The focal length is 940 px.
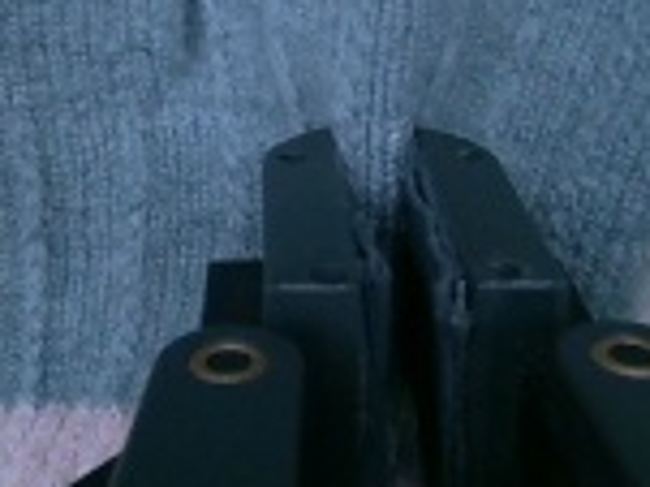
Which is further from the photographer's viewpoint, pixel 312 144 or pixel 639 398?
pixel 312 144

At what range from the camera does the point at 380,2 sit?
11.5 centimetres

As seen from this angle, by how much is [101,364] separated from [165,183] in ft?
0.094

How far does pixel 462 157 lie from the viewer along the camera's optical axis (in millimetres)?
96

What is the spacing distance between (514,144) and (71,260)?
61 millimetres

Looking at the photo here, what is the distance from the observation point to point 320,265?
3.08 inches

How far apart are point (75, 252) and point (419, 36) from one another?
5.4cm

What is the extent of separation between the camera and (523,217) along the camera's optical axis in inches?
3.31

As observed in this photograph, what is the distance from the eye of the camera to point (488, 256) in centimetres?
7.8

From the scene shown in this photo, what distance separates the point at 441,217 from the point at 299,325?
0.061 ft

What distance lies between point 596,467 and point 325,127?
0.061 meters

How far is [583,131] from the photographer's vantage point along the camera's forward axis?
0.115 metres

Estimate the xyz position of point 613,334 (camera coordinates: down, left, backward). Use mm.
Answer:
(7, -22, -72)

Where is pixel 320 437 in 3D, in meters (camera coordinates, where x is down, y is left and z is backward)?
(0.015, 0.000, -0.076)

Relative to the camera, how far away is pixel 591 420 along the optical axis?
0.209 feet

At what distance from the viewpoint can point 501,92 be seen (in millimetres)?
116

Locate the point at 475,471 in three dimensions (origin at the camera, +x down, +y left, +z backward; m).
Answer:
(0.018, -0.012, -0.078)

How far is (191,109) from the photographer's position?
0.403 feet
